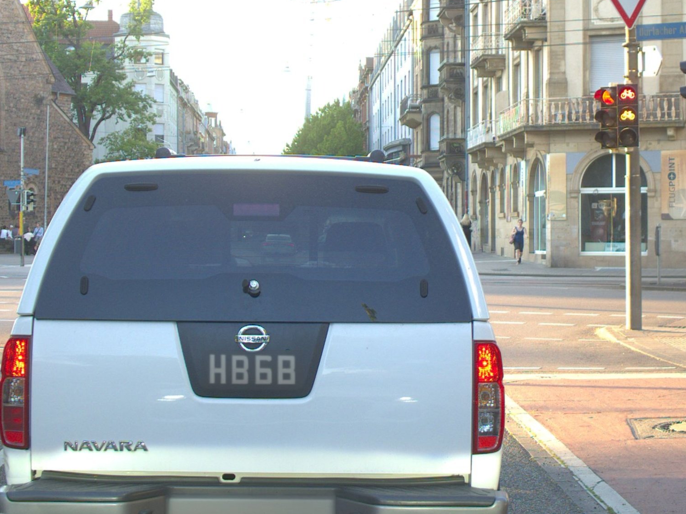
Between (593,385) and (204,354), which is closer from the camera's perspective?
(204,354)

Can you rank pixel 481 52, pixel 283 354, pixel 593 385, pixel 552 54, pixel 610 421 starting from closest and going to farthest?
1. pixel 283 354
2. pixel 610 421
3. pixel 593 385
4. pixel 552 54
5. pixel 481 52

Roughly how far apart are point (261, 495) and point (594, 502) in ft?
12.5

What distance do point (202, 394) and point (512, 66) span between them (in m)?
58.3

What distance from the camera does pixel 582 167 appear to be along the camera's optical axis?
2028 inches

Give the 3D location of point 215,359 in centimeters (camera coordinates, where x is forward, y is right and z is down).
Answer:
(522, -43, 34)

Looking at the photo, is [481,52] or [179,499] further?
[481,52]

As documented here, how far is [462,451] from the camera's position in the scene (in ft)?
17.2

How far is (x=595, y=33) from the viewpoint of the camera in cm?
5136

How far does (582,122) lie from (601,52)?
242cm

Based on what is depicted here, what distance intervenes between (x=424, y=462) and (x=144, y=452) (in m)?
0.94

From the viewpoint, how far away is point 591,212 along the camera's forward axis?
169 feet

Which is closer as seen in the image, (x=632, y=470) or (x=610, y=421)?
(x=632, y=470)

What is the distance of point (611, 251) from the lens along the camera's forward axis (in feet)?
169

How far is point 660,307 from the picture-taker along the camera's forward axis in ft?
82.8

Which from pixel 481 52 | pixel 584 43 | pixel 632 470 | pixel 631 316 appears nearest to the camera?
pixel 632 470

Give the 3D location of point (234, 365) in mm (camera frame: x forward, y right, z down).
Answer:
(5211, -361, 362)

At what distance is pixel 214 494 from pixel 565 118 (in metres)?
47.2

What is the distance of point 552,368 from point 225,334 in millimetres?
10555

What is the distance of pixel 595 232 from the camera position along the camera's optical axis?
5154cm

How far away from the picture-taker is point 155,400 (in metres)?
5.22

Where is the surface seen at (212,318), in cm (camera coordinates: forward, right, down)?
(523, -44, 21)

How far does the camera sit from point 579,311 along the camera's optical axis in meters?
24.3
